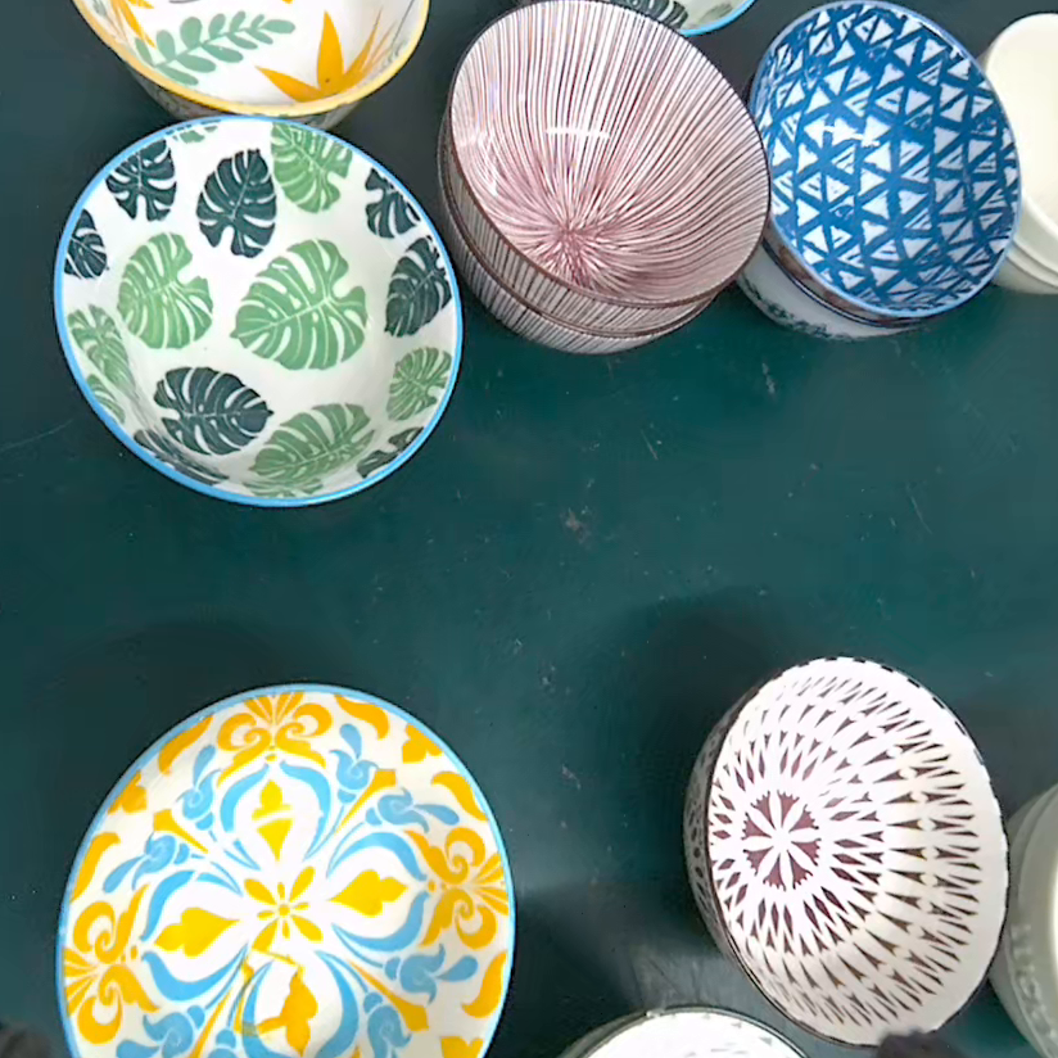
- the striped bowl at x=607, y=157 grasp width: 4.4 in
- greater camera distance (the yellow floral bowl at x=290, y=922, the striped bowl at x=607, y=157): the striped bowl
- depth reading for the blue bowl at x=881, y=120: 14.1 in
